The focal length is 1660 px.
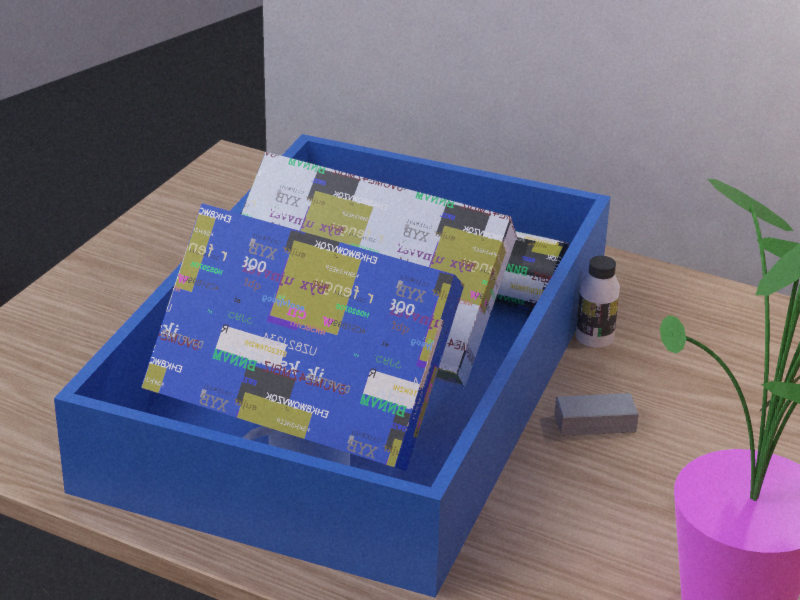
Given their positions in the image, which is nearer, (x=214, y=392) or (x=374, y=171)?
(x=214, y=392)

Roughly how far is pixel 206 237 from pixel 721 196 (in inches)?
31.65

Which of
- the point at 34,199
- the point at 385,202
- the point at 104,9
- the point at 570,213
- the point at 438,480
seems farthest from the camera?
the point at 104,9

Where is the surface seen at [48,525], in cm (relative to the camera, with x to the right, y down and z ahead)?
(-35.3, 22.7, 167.3)

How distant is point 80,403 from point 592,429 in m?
0.544

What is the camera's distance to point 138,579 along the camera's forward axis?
2751 millimetres

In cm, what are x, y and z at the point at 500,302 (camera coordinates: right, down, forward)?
(11.9, 0.3, 196.2)

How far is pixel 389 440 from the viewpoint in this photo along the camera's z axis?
156.8 centimetres

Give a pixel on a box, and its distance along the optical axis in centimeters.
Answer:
[304, 335], 160.2 centimeters

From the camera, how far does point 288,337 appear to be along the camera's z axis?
1605 millimetres

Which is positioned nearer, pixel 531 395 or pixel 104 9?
pixel 531 395

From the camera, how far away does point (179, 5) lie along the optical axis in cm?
449.7

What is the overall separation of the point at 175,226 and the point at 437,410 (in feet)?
1.654

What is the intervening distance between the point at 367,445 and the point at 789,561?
15.74 inches

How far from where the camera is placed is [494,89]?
88.27 inches

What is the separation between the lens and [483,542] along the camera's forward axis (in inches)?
64.50

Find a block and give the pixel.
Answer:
[596,414]

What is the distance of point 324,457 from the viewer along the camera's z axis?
1665mm

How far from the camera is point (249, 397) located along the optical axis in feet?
5.261
